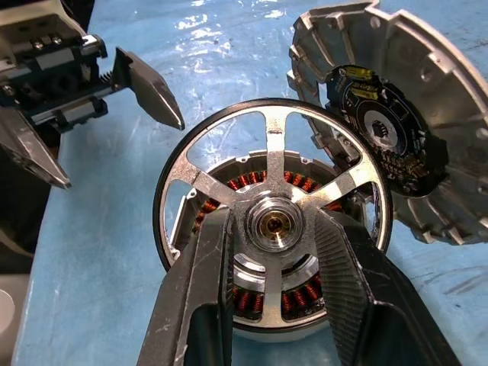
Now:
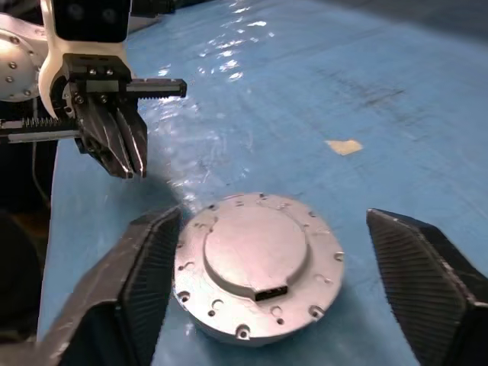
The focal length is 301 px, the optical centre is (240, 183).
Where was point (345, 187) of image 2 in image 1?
hidden
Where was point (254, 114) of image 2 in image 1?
hidden
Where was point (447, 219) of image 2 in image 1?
out of view
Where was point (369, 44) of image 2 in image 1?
out of view
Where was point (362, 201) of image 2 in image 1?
hidden
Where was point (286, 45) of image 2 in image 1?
out of view
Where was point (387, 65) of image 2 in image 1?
[472, 11]
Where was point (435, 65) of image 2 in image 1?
out of view
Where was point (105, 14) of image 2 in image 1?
out of view
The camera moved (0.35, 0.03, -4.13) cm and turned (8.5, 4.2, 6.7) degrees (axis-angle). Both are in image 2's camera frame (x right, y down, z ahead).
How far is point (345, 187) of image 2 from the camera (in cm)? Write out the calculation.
Match in image 1: hidden, so can't triangulate
Depth by eye ~ 24.4 cm
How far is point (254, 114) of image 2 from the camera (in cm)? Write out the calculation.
Match in image 1: hidden, so can't triangulate
Depth by eye ~ 34.8 cm
